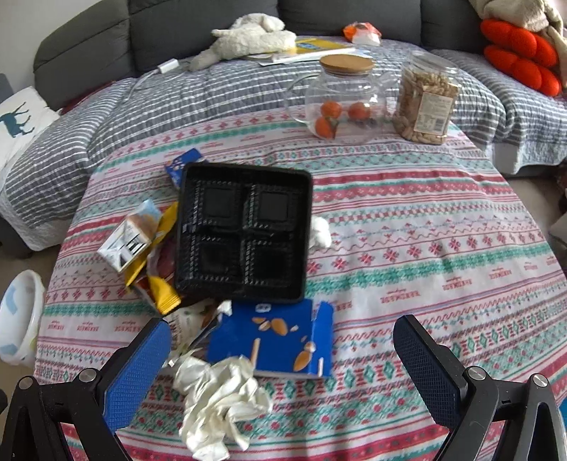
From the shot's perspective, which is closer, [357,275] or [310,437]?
[310,437]

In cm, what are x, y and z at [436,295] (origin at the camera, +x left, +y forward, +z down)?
(-15.6, 22.7, 5.9)

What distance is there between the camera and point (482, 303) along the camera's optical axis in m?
0.213

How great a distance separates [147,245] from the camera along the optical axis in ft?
0.711

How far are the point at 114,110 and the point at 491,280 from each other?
852mm

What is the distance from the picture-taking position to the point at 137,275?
22.2 cm

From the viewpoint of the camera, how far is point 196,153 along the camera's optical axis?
1.227 ft

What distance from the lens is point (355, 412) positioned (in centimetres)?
17.1

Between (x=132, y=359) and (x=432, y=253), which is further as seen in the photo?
(x=432, y=253)

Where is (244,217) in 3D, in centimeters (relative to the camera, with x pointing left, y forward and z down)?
(3.4, 22.3, -1.8)

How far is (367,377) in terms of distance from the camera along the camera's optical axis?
0.189 metres

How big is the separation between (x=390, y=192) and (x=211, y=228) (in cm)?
23.3

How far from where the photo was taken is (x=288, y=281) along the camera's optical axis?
8.91 inches

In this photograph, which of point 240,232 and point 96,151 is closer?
point 240,232

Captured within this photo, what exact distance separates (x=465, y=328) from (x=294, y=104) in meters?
0.484

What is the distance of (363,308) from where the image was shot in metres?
0.229

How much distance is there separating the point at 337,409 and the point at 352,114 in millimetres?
385

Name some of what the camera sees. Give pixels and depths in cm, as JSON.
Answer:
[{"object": "blue snack box", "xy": [279, 340], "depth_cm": 20.1}, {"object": "small carton", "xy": [128, 241], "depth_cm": 20.7}, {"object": "patterned tablecloth", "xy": [425, 248], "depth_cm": 26.3}, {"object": "black plastic tray", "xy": [245, 233], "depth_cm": 22.4}]
